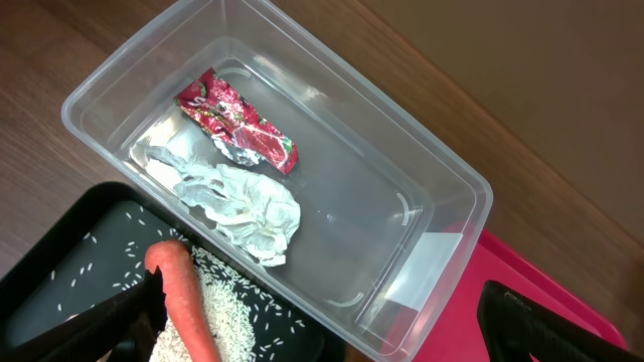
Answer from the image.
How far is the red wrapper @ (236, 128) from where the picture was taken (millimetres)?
343 millimetres.
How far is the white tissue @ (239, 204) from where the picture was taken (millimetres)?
310 millimetres.
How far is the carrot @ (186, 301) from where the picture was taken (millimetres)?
282 millimetres.
